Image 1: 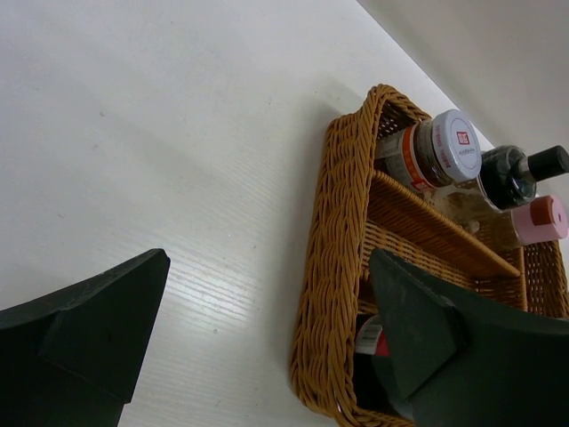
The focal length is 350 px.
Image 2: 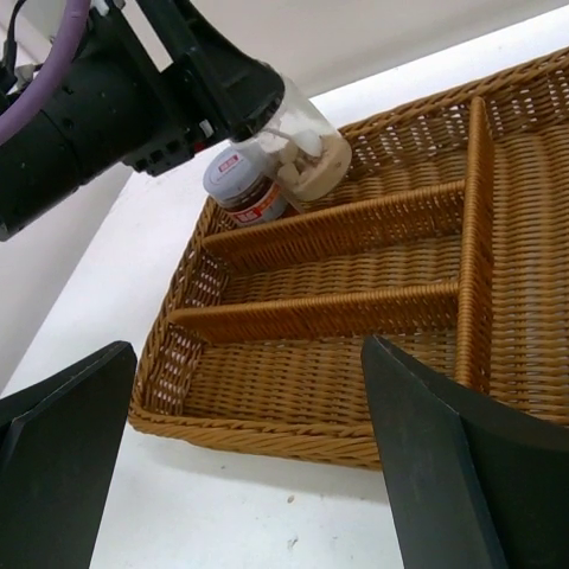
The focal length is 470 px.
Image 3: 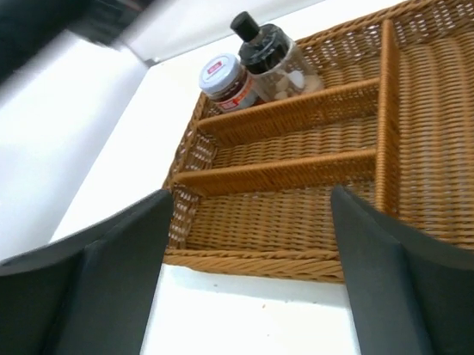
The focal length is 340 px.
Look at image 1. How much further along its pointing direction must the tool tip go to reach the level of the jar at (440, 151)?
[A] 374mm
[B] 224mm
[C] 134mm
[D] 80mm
[C] 134mm
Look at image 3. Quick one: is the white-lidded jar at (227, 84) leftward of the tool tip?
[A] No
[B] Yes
[B] Yes
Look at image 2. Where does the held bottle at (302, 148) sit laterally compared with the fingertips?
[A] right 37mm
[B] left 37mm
[A] right 37mm
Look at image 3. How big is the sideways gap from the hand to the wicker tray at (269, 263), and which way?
Right 11mm
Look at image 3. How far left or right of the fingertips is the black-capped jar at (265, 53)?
Right 10mm
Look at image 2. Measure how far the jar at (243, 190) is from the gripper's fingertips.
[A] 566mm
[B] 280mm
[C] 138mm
[B] 280mm
